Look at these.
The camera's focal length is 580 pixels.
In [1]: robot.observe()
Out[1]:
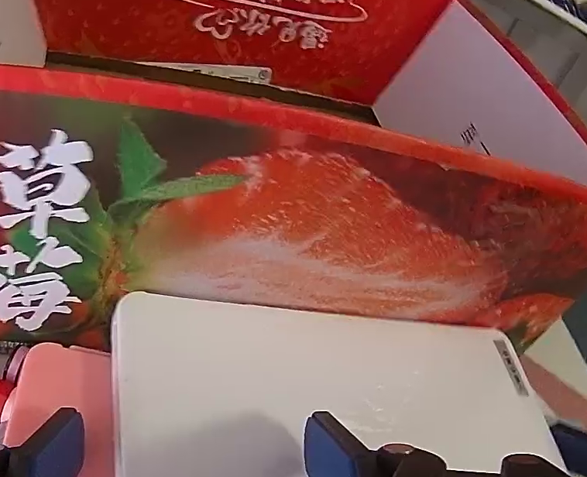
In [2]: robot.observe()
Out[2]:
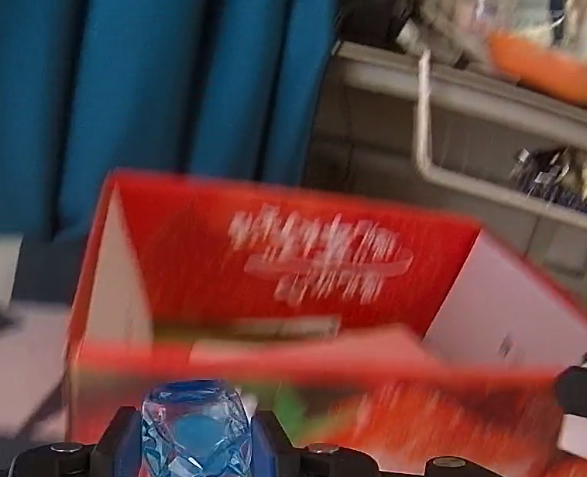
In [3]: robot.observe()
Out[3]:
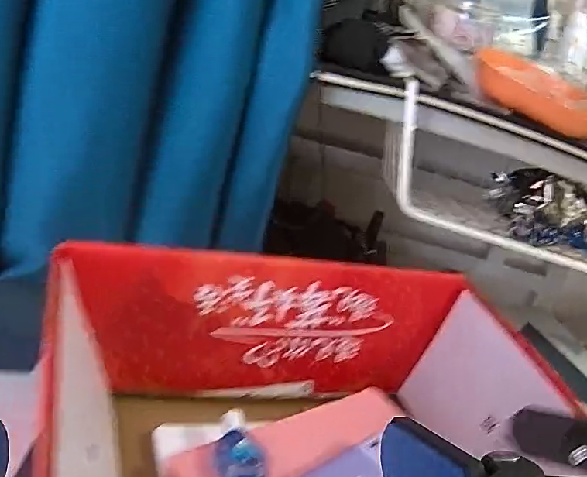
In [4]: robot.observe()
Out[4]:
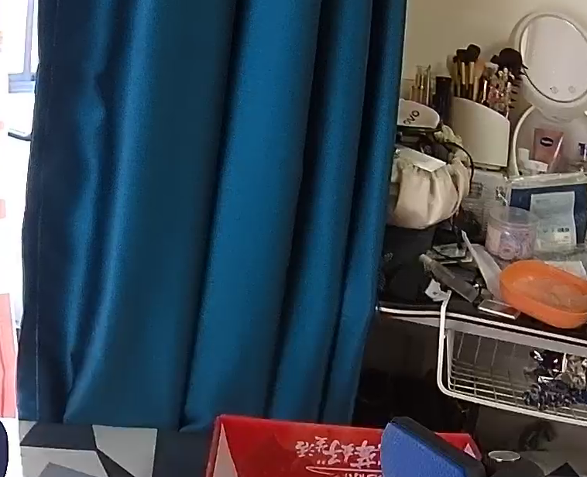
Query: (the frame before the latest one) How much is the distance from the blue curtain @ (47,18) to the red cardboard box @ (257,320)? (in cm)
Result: Approximately 25.6 centimetres
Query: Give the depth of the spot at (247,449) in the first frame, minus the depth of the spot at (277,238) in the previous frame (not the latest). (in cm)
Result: -72.3 centimetres
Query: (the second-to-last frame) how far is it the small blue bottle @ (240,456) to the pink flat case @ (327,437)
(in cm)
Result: Approximately 7.7 centimetres
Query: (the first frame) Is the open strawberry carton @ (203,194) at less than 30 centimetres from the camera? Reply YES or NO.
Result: YES
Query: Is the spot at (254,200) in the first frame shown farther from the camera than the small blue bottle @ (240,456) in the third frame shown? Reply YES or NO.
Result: NO
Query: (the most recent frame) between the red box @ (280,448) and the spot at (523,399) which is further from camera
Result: The spot at (523,399)
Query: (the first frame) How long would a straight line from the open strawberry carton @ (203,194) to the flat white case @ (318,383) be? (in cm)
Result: Approximately 7.1 centimetres
